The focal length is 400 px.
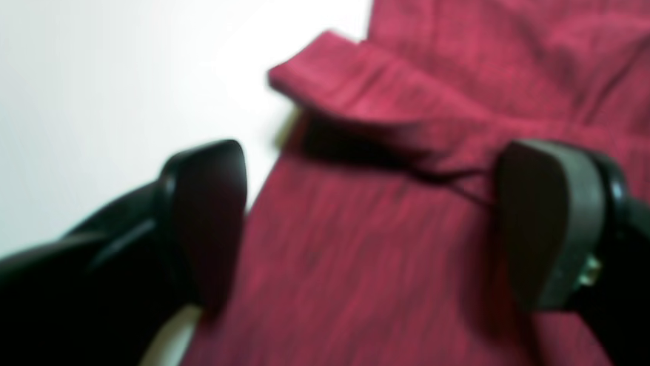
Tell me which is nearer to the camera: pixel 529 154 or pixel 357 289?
pixel 529 154

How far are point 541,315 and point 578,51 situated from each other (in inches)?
3.47

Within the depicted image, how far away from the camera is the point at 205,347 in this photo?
4.71 inches

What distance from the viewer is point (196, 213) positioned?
0.083 meters

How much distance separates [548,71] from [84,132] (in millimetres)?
157

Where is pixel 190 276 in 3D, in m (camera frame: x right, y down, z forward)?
(-0.026, 0.018, 0.081)

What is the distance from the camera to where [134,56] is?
150 mm

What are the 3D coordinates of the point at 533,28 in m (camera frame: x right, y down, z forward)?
(0.072, -0.054, 0.132)

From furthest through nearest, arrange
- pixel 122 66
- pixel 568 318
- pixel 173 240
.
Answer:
pixel 122 66 > pixel 568 318 > pixel 173 240

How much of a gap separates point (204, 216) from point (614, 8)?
0.152 metres

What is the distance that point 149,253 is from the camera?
75 millimetres

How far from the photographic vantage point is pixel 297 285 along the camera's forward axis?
0.398 feet

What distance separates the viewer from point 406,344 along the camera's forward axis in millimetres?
114

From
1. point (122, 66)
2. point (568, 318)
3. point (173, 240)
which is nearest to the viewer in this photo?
point (173, 240)

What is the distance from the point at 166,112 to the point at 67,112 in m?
0.033

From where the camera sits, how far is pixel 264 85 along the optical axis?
0.467 ft

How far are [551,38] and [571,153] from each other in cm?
8.0

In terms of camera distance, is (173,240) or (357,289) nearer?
(173,240)

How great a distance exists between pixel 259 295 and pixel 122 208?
0.186 ft

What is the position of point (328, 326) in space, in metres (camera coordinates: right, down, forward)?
(0.001, 0.042, 0.117)

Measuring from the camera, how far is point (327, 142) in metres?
0.133

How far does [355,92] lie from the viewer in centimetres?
10.5

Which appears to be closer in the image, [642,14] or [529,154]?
[529,154]
